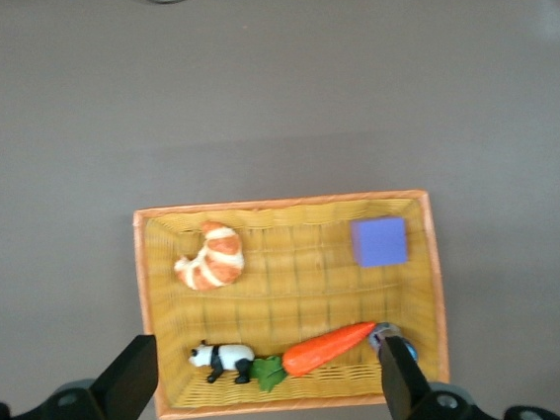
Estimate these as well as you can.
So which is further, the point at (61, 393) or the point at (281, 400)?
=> the point at (281, 400)
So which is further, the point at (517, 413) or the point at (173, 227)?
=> the point at (173, 227)
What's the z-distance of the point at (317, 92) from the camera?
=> about 22.7 inches
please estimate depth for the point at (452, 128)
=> about 22.4 inches
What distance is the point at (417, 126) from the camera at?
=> about 22.5 inches
